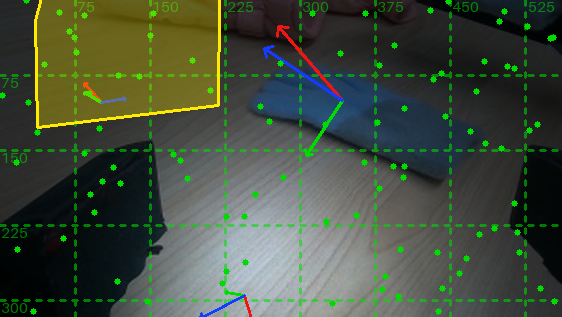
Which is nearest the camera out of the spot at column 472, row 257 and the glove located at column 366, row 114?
the spot at column 472, row 257
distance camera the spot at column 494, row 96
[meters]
0.273 meters
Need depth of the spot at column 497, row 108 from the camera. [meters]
0.257 meters
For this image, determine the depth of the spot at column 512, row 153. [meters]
0.216 meters
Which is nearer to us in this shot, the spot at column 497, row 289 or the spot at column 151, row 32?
the spot at column 497, row 289
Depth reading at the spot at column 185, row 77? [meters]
0.250 meters
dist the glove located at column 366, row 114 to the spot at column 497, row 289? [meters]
0.109 meters
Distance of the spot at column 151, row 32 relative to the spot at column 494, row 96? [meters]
0.280 meters
